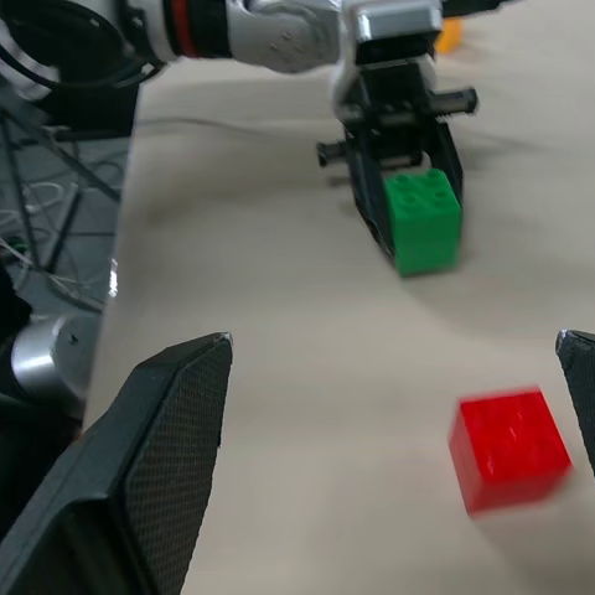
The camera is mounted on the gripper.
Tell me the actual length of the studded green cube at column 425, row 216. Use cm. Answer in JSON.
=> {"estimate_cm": 4.9}
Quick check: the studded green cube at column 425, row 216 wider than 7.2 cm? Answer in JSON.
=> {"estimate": false}
